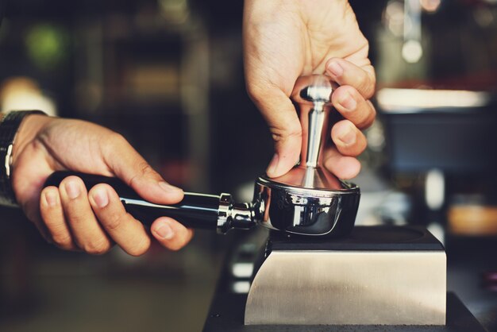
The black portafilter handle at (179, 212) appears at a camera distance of 636 mm.
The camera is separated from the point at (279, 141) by 685 mm.
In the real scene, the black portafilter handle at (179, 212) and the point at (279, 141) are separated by 96 mm, point to point.
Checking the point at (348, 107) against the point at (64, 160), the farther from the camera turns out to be the point at (64, 160).
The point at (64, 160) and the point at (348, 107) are 247 mm apart.
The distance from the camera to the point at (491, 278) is 684 mm.
